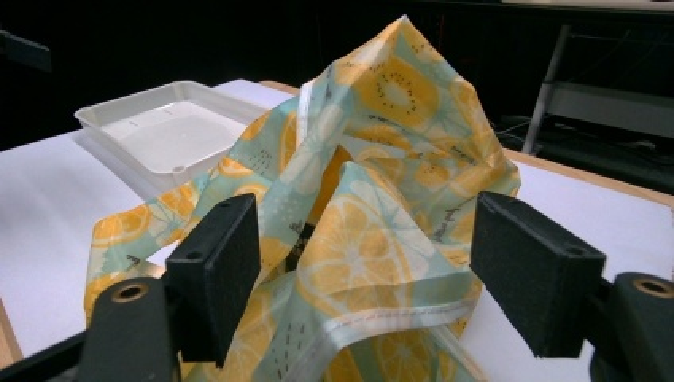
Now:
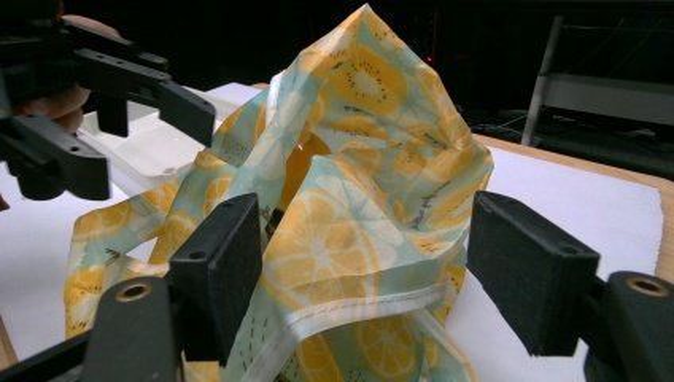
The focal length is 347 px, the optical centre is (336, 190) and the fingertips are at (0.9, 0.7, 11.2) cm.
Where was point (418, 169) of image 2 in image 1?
[442, 181]
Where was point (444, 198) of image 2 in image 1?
[468, 212]
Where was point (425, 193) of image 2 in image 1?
[449, 206]
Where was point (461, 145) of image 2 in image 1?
[493, 161]
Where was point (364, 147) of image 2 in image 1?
[384, 155]
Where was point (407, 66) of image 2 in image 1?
[443, 79]
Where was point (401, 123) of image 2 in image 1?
[428, 135]
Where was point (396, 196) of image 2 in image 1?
[420, 207]
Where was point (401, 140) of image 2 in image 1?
[422, 151]
